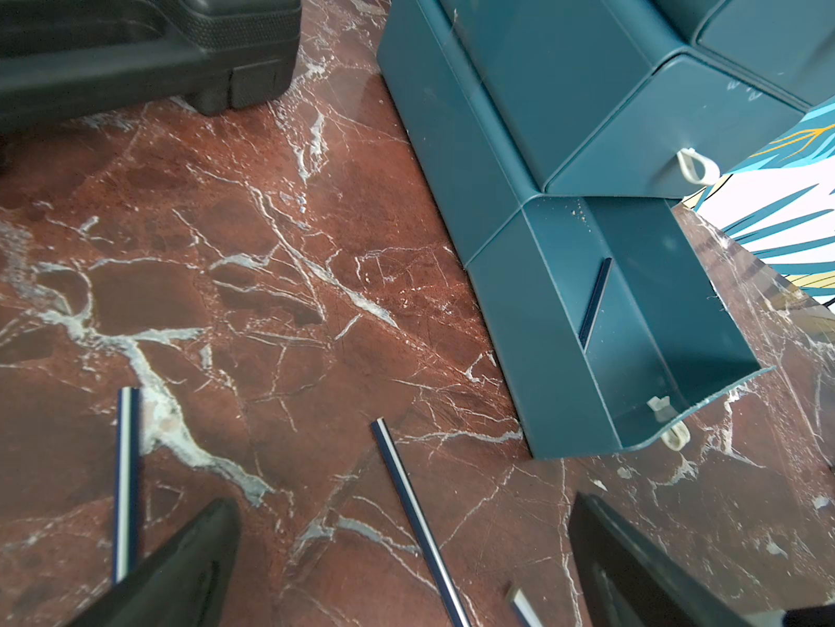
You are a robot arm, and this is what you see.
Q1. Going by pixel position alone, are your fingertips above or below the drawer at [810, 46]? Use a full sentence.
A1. In the image, the fingertips are below the drawer at [810, 46].

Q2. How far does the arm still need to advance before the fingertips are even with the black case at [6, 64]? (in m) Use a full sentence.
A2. The forward distance from the fingertips along the tool axis to the black case is 0.096 metres.

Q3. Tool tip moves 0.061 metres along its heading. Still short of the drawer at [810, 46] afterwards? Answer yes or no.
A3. Yes.

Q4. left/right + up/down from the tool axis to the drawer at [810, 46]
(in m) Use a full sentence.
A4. Aiming the tool tip at the drawer at [810, 46] without moving forward requires 0.181 metres right and 0.116 metres up.

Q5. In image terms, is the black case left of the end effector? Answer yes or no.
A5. Yes.

